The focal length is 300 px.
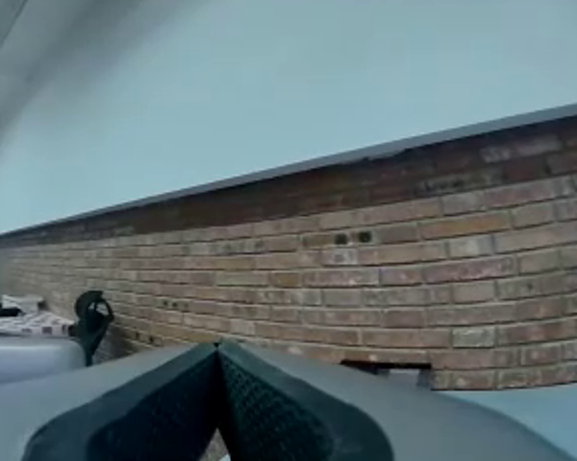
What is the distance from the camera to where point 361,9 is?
0.779 meters

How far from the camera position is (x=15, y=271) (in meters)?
2.265

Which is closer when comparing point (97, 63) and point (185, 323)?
point (185, 323)

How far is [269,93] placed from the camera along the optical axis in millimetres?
911

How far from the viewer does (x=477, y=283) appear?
2.526ft

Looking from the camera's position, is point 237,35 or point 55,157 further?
point 55,157

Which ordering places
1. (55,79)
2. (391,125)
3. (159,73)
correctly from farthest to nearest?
(55,79), (159,73), (391,125)

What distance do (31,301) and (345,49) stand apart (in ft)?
8.260

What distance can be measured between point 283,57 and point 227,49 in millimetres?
265

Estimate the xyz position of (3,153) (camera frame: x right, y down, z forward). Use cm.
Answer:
(-322.5, -82.7, 242.0)

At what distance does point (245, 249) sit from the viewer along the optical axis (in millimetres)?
1086

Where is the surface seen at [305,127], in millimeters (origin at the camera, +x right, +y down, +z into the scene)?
(56, -296, 854)

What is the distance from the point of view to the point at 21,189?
1965mm

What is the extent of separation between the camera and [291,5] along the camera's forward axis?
0.880m

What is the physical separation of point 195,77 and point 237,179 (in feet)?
1.596

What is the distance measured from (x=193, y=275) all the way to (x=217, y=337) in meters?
0.266

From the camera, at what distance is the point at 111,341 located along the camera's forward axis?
4.673 feet

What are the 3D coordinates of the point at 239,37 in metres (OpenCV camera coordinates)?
(-0.157, -0.713, 0.975)

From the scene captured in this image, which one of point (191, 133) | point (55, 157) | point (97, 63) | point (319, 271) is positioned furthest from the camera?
point (55, 157)

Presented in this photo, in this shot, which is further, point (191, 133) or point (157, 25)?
point (157, 25)

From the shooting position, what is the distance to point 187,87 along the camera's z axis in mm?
1079

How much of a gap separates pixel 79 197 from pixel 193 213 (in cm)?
81.3

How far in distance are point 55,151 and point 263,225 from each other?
1697 millimetres
